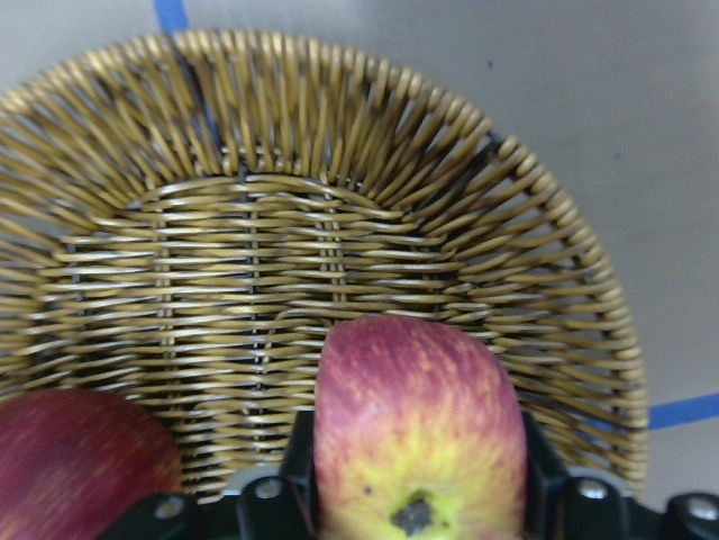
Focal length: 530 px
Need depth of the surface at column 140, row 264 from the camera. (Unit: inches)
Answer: 7.3 in
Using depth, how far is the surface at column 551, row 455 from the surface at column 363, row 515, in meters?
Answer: 0.045 m
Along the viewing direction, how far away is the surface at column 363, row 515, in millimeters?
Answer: 116 mm
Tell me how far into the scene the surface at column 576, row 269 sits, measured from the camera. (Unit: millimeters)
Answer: 154 mm
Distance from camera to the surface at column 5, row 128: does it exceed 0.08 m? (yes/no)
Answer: Yes
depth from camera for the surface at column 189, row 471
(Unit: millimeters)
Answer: 198 mm
